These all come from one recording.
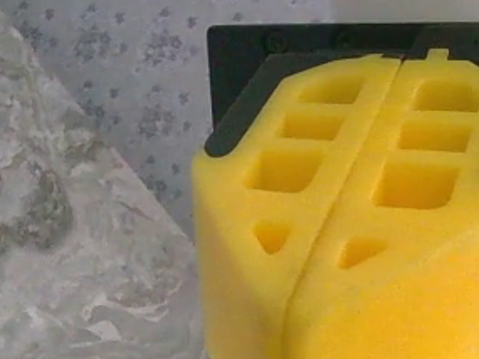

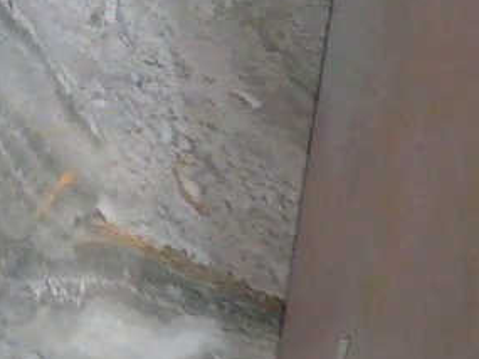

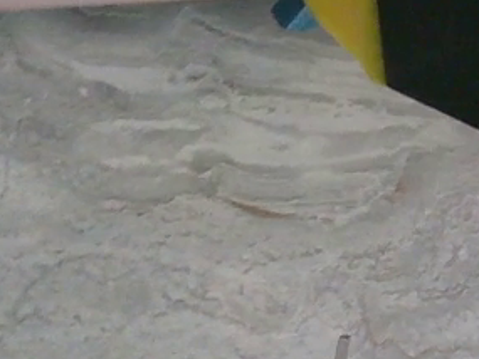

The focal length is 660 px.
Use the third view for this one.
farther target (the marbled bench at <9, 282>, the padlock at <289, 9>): padlock
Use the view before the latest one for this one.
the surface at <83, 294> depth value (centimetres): 15.0
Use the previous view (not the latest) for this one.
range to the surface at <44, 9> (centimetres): 14.7
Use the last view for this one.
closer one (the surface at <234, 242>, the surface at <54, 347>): surface at <54, 347>
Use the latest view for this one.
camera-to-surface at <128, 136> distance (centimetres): 18.2
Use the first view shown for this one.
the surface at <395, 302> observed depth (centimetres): 7.4
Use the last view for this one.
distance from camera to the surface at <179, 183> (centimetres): 18.6
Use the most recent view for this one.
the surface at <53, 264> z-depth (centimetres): 16.1
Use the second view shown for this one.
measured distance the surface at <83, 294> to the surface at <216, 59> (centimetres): 6.7
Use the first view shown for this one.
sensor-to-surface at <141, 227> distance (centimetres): 70.7
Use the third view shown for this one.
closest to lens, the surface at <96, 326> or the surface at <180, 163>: surface at <96, 326>
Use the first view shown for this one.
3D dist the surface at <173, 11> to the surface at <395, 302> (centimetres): 74.3
